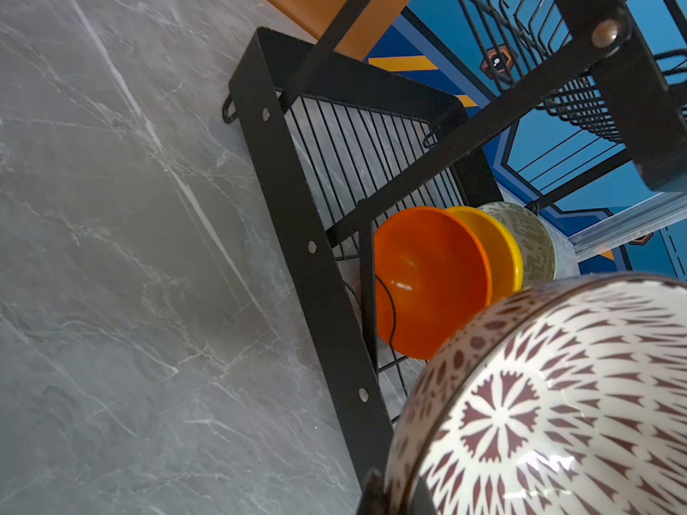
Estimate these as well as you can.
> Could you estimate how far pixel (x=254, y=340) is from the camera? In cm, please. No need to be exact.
About 27 cm.
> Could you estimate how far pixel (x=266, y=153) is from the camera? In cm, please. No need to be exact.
Approximately 29 cm.
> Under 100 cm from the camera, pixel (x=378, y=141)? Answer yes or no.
yes
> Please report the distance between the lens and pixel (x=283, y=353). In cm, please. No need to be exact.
The camera is 28 cm from pixel (x=283, y=353).
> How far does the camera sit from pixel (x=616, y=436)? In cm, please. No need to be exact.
I'd say 12 cm.
